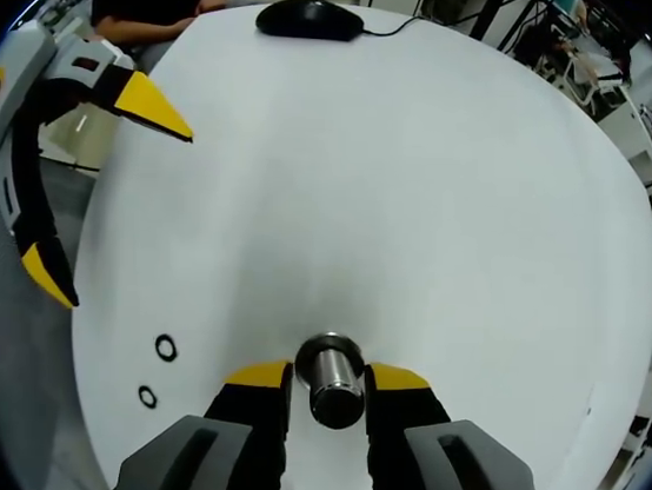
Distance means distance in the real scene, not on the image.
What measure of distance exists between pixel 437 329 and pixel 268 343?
4.04 inches

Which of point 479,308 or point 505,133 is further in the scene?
point 505,133

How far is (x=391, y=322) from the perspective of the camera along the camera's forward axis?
0.455ft

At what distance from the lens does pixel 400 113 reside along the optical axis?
16.8 cm

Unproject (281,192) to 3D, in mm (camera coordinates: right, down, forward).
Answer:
(-27, -33, 152)

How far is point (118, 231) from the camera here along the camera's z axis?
144mm

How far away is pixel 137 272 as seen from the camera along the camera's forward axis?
0.14 m

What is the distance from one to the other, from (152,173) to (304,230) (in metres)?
0.13

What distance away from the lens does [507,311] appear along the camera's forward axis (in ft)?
0.46

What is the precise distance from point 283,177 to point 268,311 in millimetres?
83

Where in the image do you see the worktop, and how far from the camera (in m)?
(404, 145), 0.162 m

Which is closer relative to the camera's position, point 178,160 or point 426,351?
point 426,351

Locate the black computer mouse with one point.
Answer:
(310, 18)

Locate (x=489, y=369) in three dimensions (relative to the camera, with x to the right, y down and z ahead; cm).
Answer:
(11.7, 8.6, 13.3)

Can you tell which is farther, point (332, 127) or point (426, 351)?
point (332, 127)

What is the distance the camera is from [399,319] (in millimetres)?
139

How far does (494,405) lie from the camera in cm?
12.7

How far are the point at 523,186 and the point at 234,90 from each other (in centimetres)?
25.7

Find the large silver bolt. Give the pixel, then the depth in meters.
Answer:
[336, 383], 0.076 meters

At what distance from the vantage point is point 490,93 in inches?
7.21
